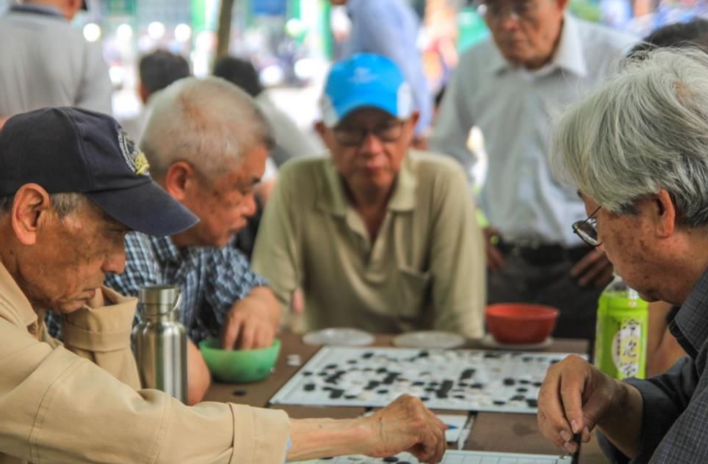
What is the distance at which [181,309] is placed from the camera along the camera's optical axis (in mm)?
2588

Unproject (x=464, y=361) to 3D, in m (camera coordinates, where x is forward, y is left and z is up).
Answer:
(2.40, -0.28, -0.33)

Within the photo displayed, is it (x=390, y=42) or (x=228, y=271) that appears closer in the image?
(x=228, y=271)

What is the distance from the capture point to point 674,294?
157cm

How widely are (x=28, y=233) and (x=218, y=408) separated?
40 centimetres

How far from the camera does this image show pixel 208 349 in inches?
88.6

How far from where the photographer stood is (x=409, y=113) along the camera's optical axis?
312 centimetres

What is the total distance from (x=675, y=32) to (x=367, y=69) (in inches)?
41.1

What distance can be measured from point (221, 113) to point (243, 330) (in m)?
0.55

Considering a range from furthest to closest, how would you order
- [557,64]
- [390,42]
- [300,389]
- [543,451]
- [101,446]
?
1. [390,42]
2. [557,64]
3. [300,389]
4. [543,451]
5. [101,446]

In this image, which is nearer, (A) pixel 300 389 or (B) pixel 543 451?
(B) pixel 543 451

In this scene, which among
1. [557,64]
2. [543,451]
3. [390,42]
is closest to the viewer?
[543,451]

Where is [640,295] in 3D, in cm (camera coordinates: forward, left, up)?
(162, -49, -11)

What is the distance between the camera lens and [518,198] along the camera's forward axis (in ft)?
12.0

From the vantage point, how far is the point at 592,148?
4.86 ft

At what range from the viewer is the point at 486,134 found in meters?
3.84

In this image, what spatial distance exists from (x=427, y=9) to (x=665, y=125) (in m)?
8.19

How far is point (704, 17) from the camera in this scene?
8.44ft

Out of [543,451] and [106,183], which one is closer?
[106,183]

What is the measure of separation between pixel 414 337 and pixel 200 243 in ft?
2.14

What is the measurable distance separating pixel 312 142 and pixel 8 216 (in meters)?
3.86

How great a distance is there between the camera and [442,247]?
3.11m

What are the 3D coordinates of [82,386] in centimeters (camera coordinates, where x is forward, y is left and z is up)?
(134, 39, -22)
